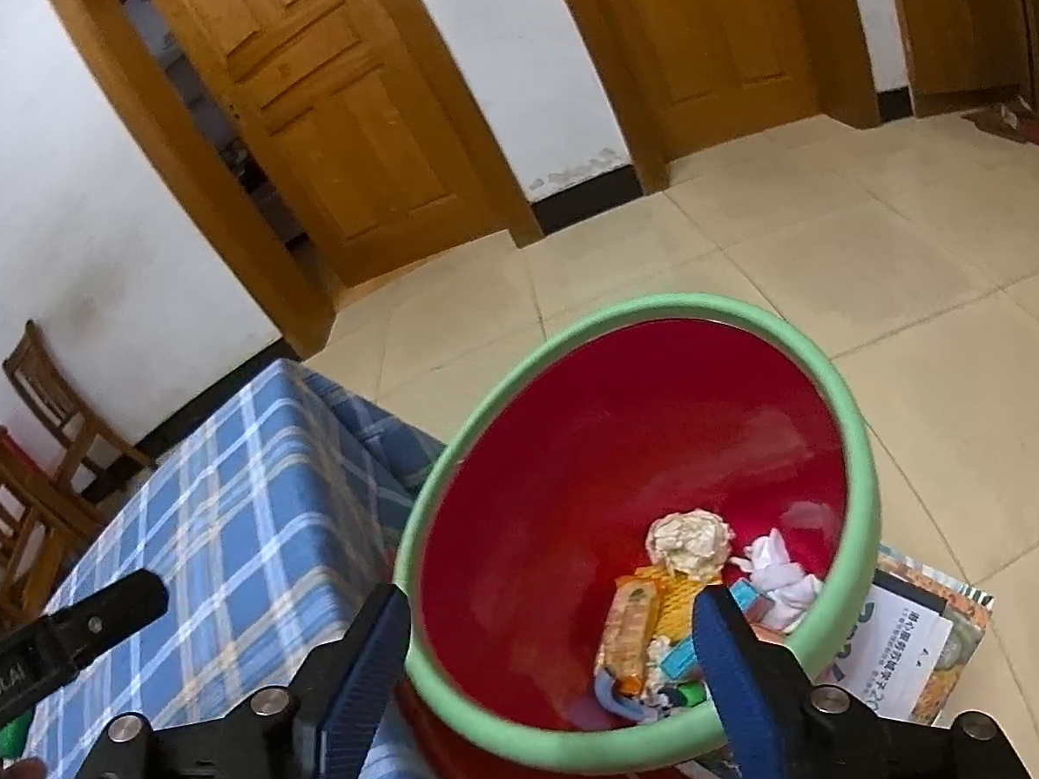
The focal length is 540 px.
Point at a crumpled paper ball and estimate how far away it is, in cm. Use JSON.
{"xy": [690, 542], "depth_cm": 41.8}
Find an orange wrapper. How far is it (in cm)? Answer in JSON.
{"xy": [629, 627], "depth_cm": 40.7}
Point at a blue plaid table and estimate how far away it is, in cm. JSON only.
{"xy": [219, 519], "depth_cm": 31.6}
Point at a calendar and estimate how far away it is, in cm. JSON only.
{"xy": [907, 641], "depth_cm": 33.4}
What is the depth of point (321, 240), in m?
1.895
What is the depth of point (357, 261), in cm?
195.3
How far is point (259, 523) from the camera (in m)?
0.290
